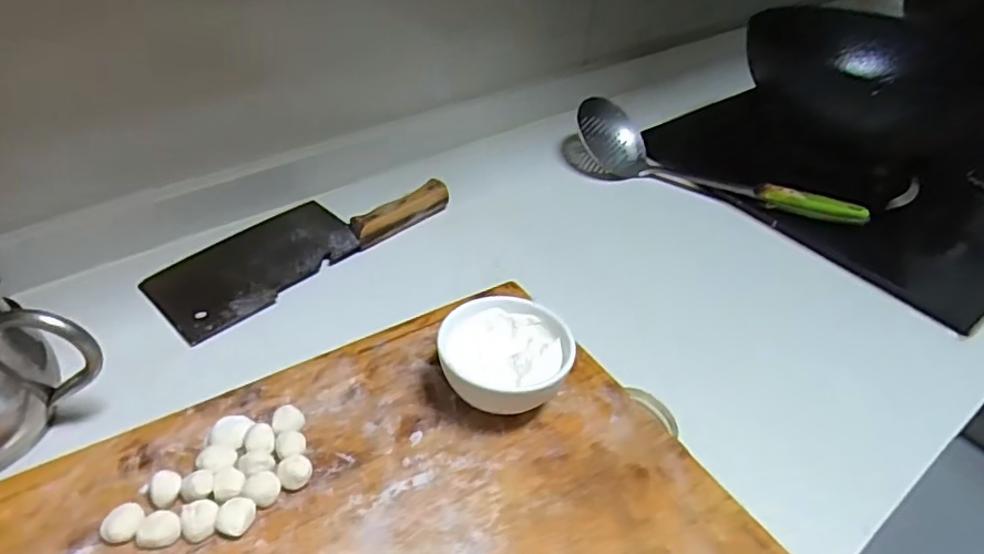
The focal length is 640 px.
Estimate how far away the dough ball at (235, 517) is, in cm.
39.6
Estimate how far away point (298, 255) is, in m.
0.634
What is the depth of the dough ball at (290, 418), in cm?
45.1
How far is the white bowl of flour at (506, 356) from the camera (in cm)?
47.9
